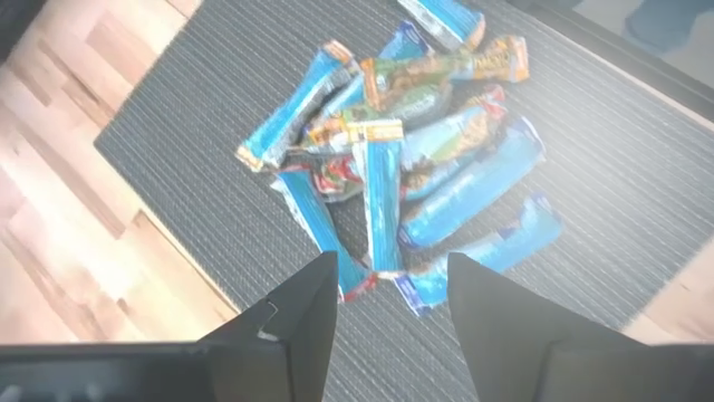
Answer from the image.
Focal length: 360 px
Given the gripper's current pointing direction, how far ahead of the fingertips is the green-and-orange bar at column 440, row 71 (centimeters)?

Roughly 19.7 cm ahead of the tips.

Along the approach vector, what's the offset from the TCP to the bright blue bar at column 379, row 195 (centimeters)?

Roughly 14.7 cm.

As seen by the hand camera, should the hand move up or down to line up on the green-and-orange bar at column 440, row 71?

It's up.

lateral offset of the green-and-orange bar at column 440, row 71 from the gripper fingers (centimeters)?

Approximately 5.0 cm right.

